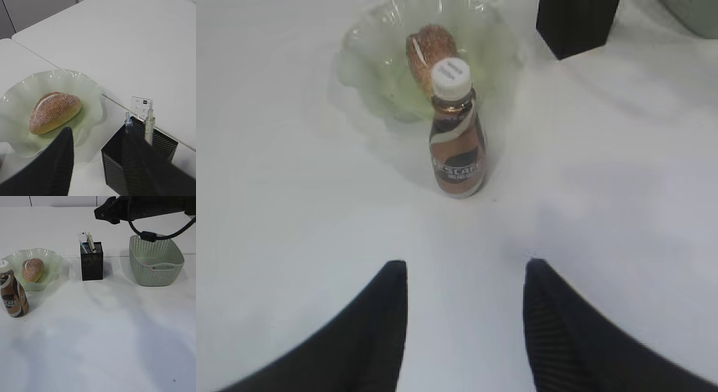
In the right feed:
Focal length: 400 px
Q1. what's the real distance the coffee bottle @ (457, 134) to the point at (612, 254)
In metres, please. Round it. Answer in JSON.
A1. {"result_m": 0.20}

Q2. Please tell me the depth of the point at (422, 236) as seen from the camera. In metres, please. Round it. Answer in JSON.
A2. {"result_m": 0.42}

Q3. What is the distance between the camera and the point at (261, 244) (metres)? Round it. Answer in JSON.
A3. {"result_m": 0.43}

Q4. Distance from the point at (389, 13) to the point at (429, 172) (metres)? Round it. Answer in JSON.
A4. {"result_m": 0.22}

Q5. What depth would a depth sensor at the camera report for the coffee bottle @ (457, 134) (metres)? Round it. Answer in JSON.
A5. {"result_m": 0.35}

Q6. Which lies at a shorter distance from the camera: the point at (389, 13) or the point at (276, 199)? Answer in JSON.
A6. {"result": "point at (276, 199)"}

Q7. How far does the camera sit from the point at (494, 354) (metres)? Round it. Answer in JSON.
A7. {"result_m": 0.36}

Q8. Let me check the distance from the point at (422, 236) to the point at (276, 199). In metres, please. Round it. Answer in JSON.
A8. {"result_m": 0.17}

